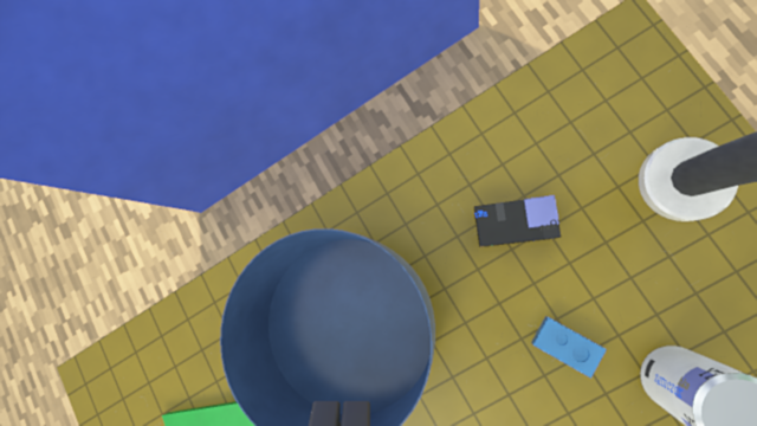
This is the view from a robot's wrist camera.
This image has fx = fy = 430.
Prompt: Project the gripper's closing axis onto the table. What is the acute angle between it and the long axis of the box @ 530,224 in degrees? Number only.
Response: 7

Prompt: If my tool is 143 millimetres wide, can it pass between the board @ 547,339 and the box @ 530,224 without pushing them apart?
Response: No

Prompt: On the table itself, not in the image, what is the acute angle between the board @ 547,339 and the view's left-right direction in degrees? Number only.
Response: 29

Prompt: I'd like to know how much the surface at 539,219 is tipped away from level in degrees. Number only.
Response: 0

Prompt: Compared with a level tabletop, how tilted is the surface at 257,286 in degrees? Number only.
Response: 87

